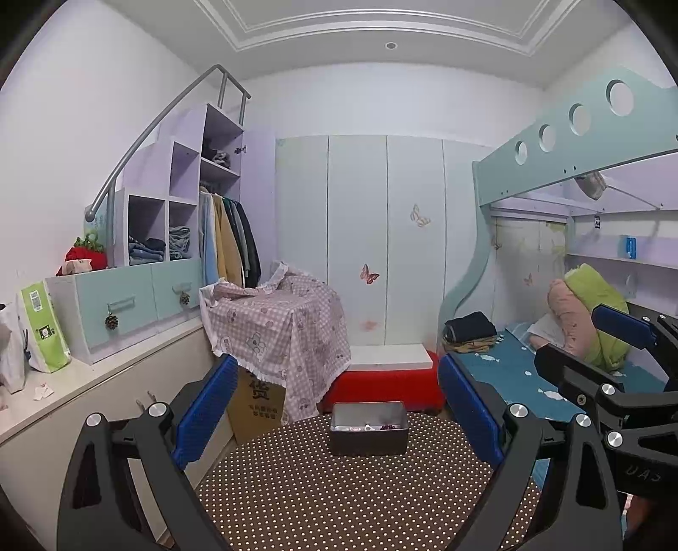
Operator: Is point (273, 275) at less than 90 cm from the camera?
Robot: no
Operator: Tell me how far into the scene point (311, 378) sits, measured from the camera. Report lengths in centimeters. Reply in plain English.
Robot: The depth is 116 cm.
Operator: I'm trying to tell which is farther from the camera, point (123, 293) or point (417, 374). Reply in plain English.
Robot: I'd go with point (417, 374).
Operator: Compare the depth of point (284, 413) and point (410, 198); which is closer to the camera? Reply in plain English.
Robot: I'd say point (284, 413).
